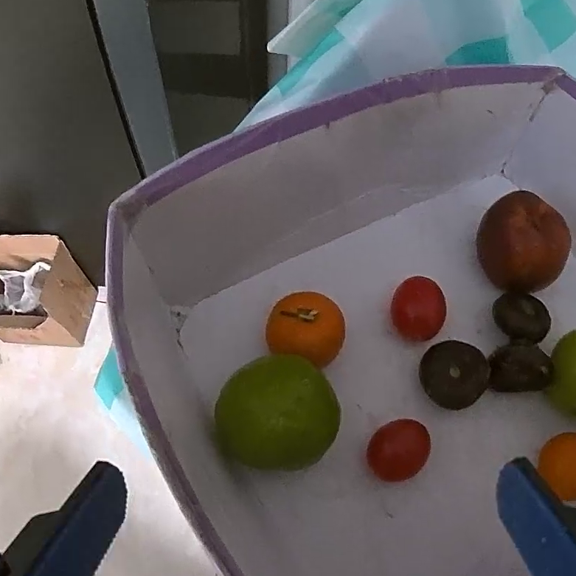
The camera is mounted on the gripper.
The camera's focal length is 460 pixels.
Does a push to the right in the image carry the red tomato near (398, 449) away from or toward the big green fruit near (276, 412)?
Away from.

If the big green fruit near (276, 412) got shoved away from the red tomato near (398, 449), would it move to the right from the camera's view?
No.

